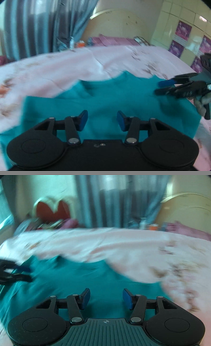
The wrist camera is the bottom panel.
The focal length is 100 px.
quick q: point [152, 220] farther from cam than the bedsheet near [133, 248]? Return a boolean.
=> true
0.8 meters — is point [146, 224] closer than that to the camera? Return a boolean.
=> false
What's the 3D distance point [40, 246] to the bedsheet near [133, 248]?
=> They're about 383 millimeters apart.
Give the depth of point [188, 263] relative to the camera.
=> Estimated at 228 millimeters.
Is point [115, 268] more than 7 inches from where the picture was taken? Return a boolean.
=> true
